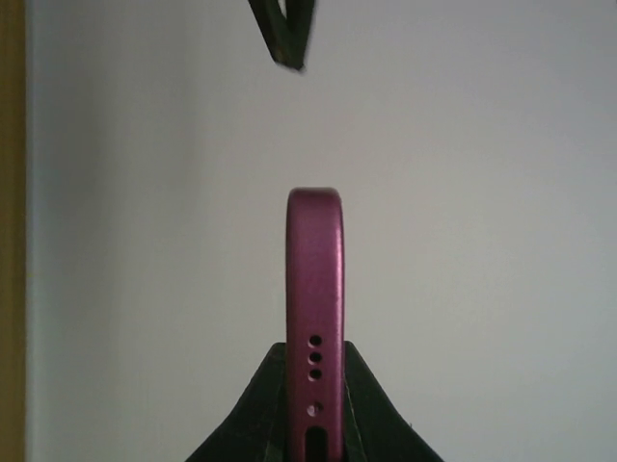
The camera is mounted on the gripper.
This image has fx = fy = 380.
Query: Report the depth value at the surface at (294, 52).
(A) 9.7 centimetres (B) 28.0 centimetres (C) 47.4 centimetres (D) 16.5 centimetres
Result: (D) 16.5 centimetres
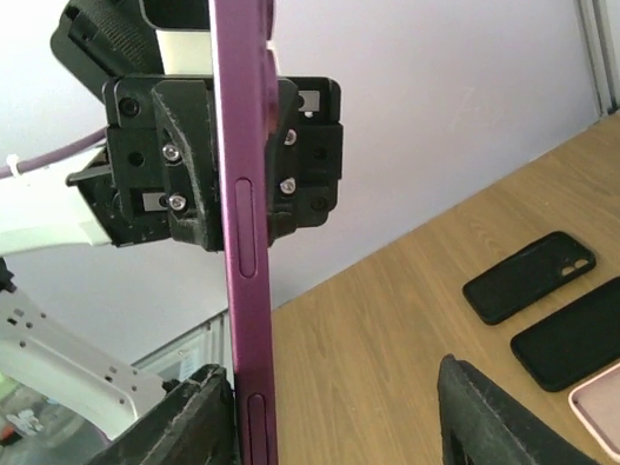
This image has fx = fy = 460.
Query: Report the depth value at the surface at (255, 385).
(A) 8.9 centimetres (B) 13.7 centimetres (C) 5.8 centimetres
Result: (A) 8.9 centimetres
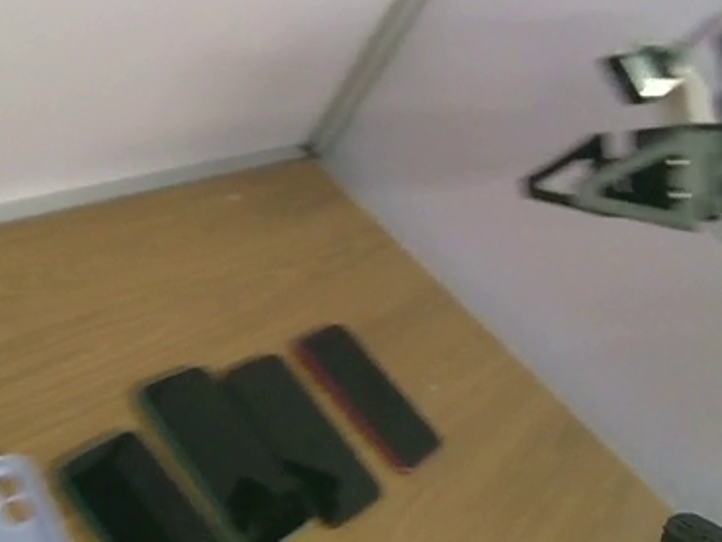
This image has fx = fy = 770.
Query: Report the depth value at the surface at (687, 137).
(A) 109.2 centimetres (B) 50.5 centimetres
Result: (B) 50.5 centimetres
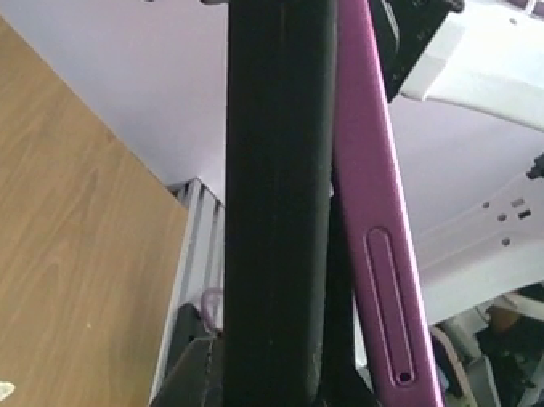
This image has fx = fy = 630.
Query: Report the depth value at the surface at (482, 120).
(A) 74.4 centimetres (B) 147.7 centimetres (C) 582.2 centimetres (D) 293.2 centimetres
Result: (A) 74.4 centimetres
